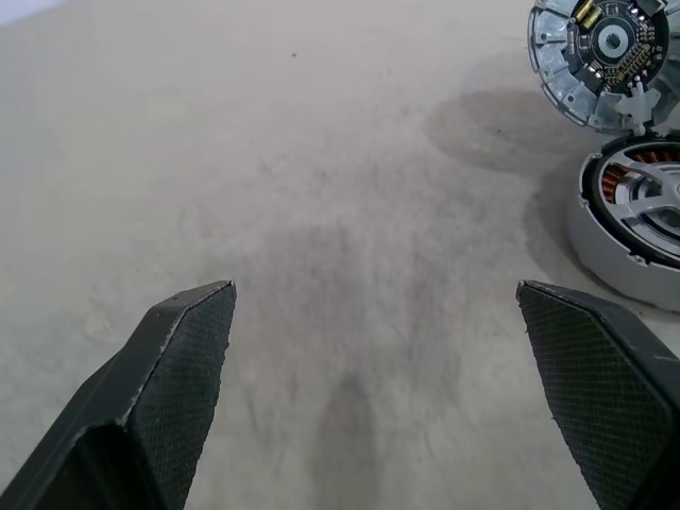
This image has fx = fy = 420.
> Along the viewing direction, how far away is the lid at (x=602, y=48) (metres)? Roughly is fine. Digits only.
0.20
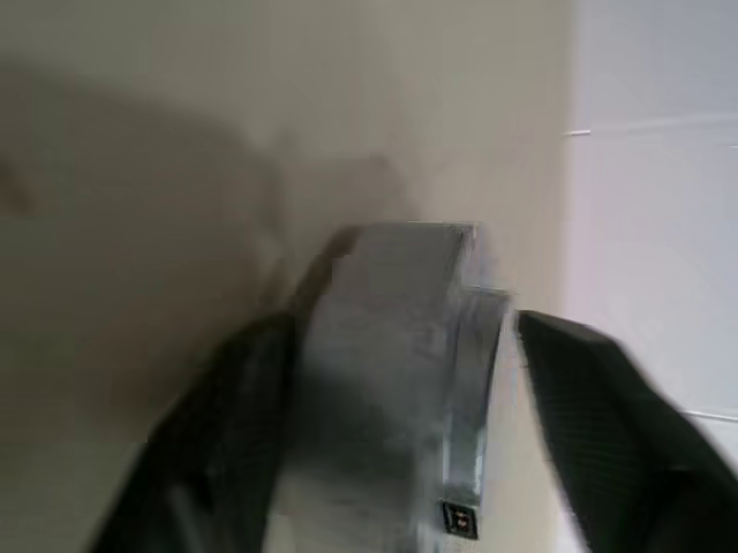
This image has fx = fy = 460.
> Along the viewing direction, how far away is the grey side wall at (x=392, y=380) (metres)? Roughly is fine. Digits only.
0.08
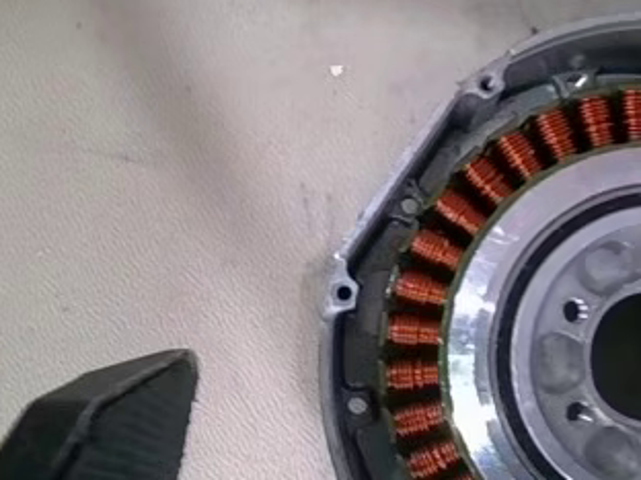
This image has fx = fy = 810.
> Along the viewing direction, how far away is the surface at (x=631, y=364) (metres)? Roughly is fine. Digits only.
0.11
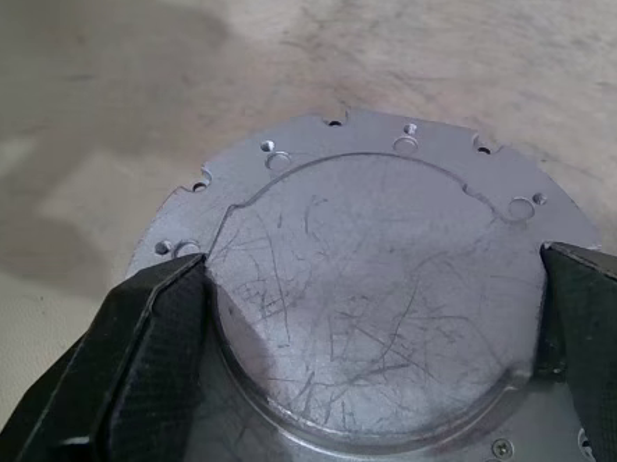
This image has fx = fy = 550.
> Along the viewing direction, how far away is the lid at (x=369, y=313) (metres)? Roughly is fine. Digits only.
0.09
